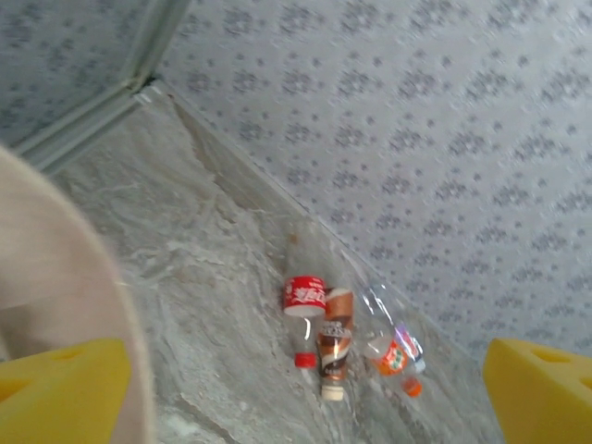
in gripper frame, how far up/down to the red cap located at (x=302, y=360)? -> down: 32.0cm
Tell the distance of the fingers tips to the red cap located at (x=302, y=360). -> 44.2cm
